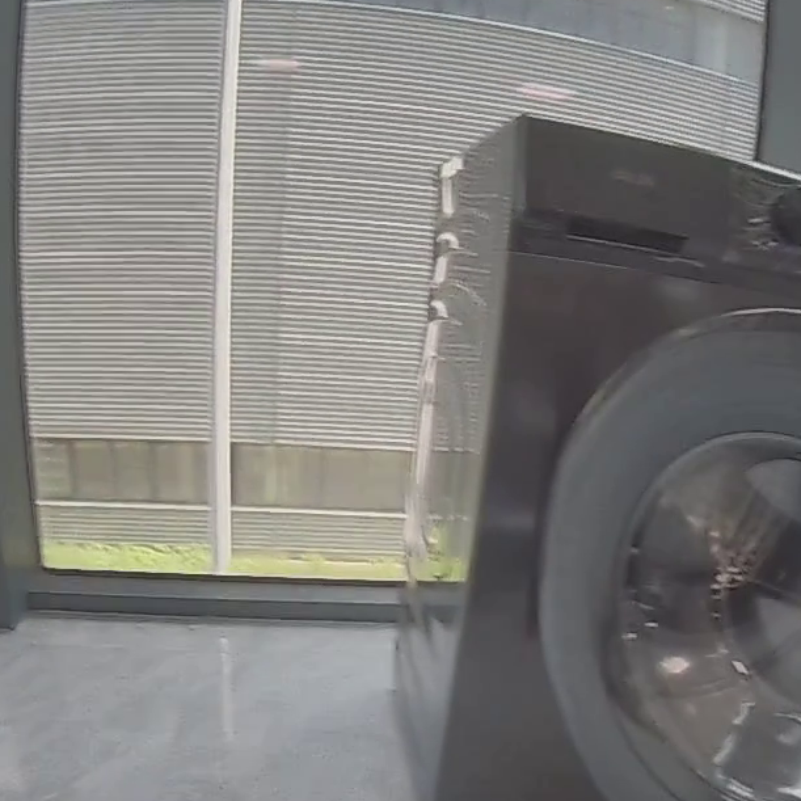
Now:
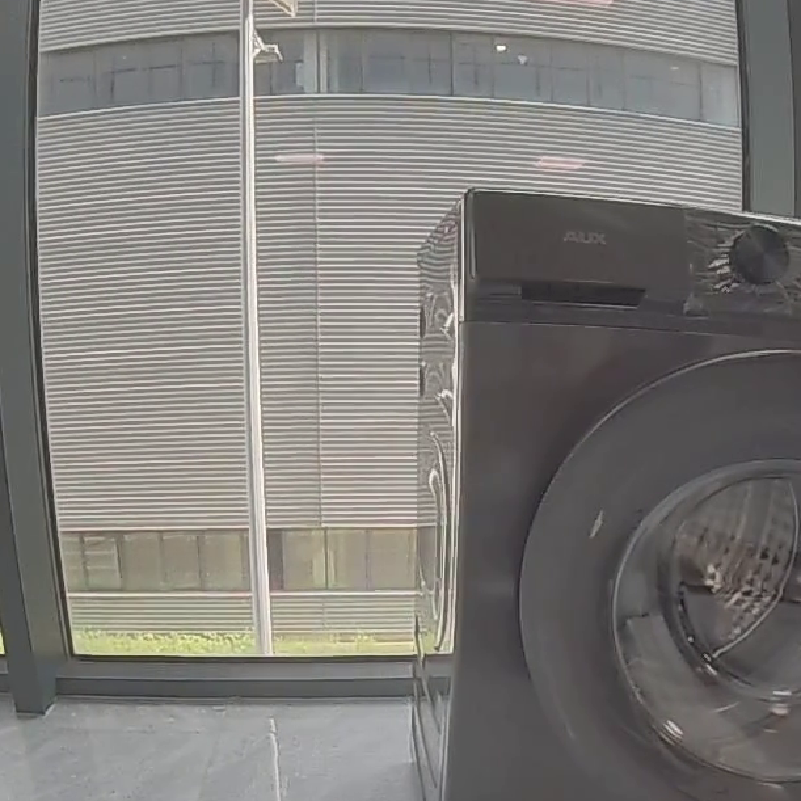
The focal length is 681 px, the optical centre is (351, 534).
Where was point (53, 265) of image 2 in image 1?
[29, 162]
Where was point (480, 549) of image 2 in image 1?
[502, 482]
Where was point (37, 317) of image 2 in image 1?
[17, 216]
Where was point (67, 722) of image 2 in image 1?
[39, 639]
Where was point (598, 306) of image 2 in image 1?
[642, 249]
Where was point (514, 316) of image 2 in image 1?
[553, 251]
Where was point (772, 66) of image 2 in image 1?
out of view
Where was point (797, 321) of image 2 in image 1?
out of view
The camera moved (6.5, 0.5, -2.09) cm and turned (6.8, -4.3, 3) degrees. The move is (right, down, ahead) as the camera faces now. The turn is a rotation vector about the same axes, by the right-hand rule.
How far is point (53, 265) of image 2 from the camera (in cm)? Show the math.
Same point in image 1: (29, 162)
Lens distortion: too large to triangulate
Depth by eye ≈ 117.2 cm
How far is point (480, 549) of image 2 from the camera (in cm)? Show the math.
Same point in image 1: (502, 482)
Lens distortion: small
Without the rotation = (502, 482) rotated by (-6.8, 4.3, -3) degrees = (555, 553)
Disparity in x = 555 - 480 = 75 px
Pixels from centre = 555 - 351 = 204 px
Depth = (focal length · move right - pixels from centre · move ahead) / disparity = (681 · 6.5 - 204 · (-2.09)) / 75 = (4426.5 - (-426.36)) / 75 = 4852.86 / 75 = 64.7 cm
